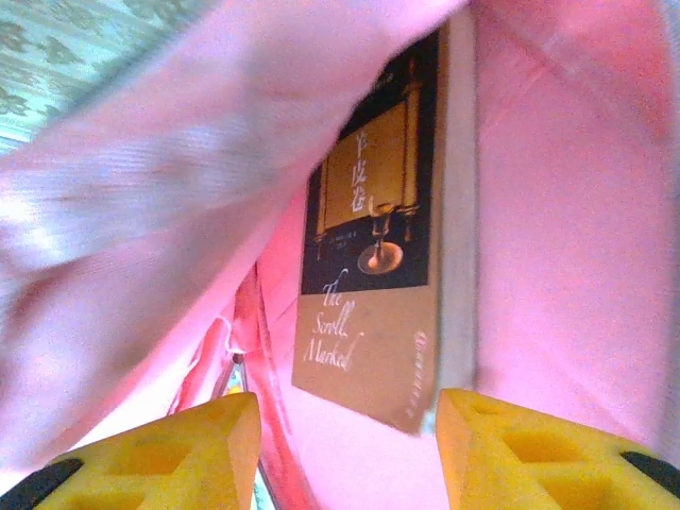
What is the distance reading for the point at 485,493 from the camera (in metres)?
0.065

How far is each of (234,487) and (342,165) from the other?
0.569ft

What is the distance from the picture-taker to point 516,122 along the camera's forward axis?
0.513 feet

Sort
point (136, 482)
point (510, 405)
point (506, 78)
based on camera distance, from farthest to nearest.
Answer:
point (506, 78) → point (510, 405) → point (136, 482)

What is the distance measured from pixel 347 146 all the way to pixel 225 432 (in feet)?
0.570

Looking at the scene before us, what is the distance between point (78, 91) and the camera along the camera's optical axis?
55.2 centimetres

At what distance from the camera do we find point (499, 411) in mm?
78

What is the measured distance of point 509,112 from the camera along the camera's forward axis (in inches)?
6.28

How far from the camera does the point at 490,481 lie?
2.46 inches

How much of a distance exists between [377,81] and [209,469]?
188 mm

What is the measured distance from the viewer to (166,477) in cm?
6.0

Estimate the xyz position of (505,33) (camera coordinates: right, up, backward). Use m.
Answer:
(0.066, 0.090, -0.168)

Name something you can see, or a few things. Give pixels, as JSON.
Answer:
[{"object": "book", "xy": [367, 266]}]

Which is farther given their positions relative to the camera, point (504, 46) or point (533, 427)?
point (504, 46)

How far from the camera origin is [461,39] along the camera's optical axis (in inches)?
6.79

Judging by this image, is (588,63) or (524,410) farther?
(588,63)

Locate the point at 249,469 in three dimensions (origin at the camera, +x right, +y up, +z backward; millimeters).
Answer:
(-20, -45, -86)
